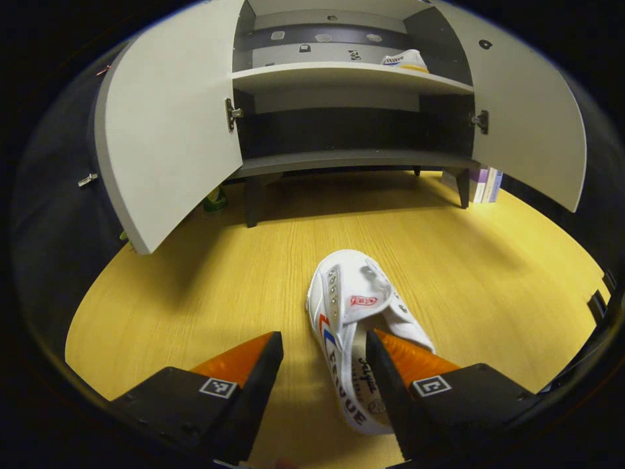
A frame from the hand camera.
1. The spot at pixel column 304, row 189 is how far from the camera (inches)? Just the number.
19.9
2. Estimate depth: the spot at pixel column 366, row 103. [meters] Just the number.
0.440
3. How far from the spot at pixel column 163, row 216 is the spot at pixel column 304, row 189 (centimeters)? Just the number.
39.9
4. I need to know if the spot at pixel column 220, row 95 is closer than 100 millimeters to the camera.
no
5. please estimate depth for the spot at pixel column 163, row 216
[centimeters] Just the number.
13.4
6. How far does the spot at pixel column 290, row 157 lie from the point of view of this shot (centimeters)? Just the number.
33.1
